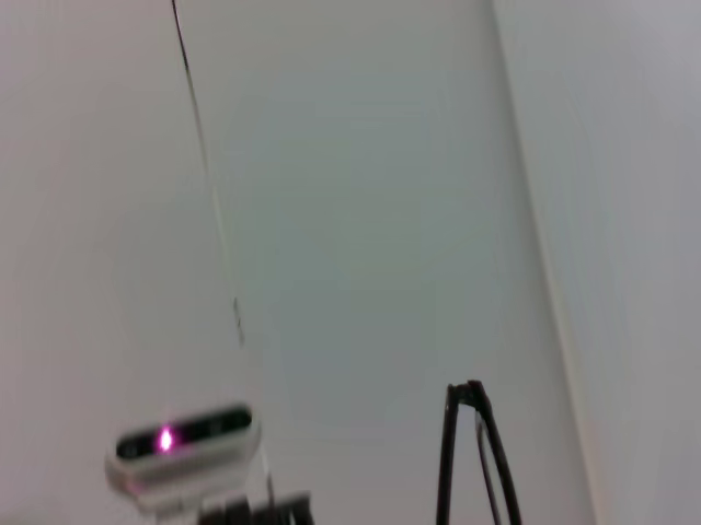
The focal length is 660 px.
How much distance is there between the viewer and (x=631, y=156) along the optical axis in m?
0.675

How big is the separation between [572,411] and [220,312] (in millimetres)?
453

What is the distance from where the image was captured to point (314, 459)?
776mm

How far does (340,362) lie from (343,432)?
0.082m

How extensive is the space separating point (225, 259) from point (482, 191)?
0.327 m

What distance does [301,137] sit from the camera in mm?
787

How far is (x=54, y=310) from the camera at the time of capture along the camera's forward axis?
72.7 cm

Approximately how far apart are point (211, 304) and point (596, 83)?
0.483 meters

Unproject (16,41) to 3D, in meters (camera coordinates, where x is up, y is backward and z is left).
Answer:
(0.245, -0.733, 0.373)

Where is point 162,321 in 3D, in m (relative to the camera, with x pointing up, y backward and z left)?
(-0.064, -0.747, 0.219)

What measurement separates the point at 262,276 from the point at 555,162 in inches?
14.66

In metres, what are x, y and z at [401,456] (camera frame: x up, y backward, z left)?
(-0.231, -0.796, -0.052)

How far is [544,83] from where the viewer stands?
2.588ft

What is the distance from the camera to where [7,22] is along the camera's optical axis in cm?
73.2

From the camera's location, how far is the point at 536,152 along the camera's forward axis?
819 millimetres

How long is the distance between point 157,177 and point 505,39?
1.522 ft

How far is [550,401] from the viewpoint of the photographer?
83.6 centimetres

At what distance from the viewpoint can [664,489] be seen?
2.325ft
